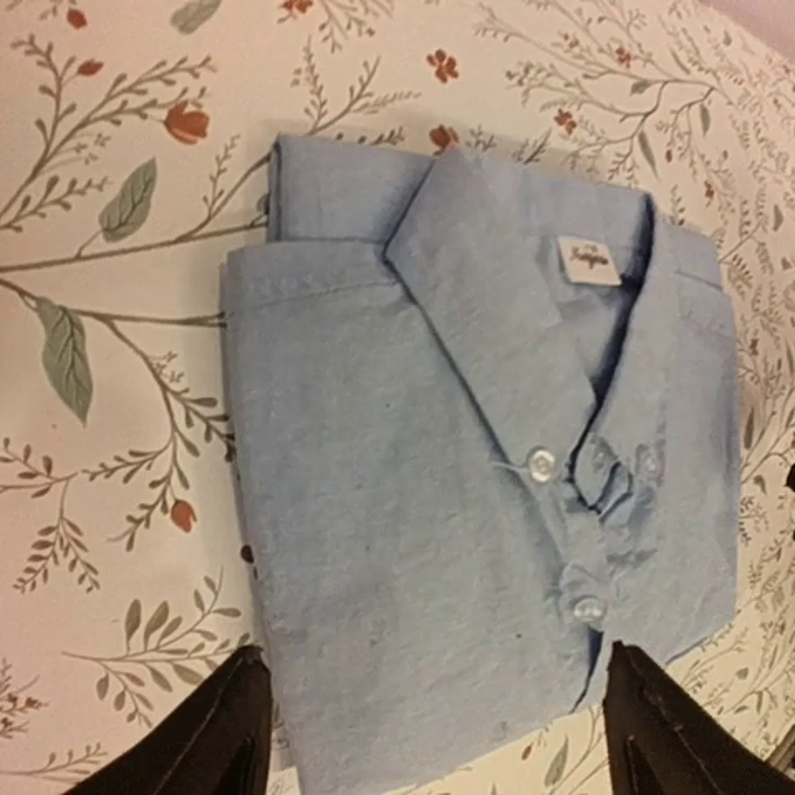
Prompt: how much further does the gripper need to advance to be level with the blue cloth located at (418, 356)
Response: 10.7 centimetres

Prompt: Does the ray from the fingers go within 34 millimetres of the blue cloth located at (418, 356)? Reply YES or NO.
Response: YES

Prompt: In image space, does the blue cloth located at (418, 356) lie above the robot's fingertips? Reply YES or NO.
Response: YES

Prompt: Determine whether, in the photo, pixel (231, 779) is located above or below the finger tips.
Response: below

